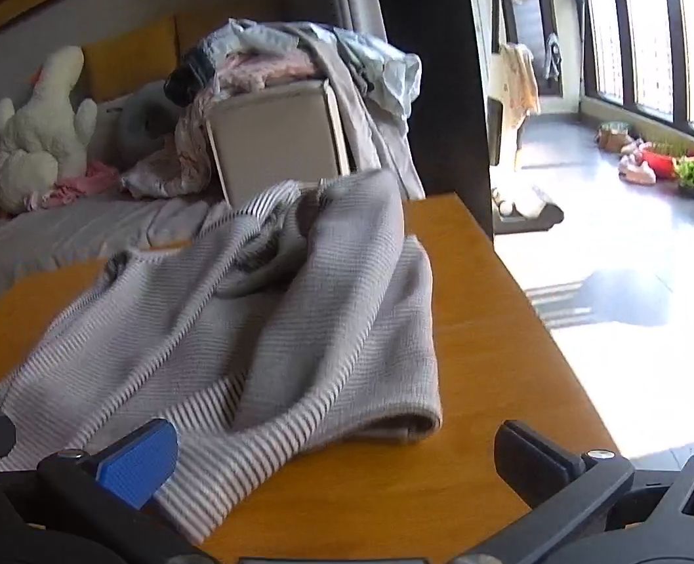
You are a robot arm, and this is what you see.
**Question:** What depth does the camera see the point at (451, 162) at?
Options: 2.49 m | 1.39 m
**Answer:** 1.39 m

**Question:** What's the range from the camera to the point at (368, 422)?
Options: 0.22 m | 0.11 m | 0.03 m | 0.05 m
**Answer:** 0.22 m

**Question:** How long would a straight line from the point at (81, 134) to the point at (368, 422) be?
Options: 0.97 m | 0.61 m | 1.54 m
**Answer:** 1.54 m

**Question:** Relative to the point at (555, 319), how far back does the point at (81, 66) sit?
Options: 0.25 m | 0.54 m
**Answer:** 0.25 m

